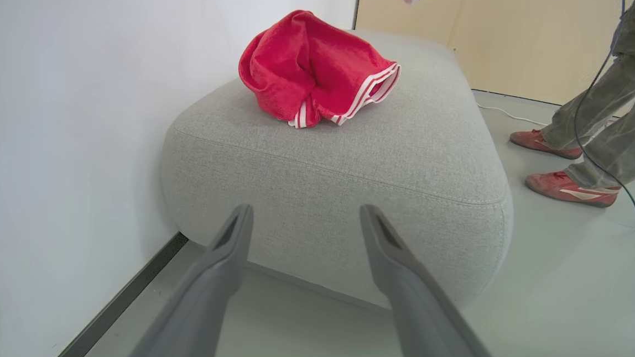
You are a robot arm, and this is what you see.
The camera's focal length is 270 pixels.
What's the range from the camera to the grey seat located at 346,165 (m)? 0.354 metres.
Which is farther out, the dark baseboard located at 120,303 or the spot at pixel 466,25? The spot at pixel 466,25.
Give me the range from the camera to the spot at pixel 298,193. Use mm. 369 millimetres.
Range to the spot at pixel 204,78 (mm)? 556 millimetres.
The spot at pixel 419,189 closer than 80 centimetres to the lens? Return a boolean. True
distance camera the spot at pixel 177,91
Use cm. 49.7 centimetres.
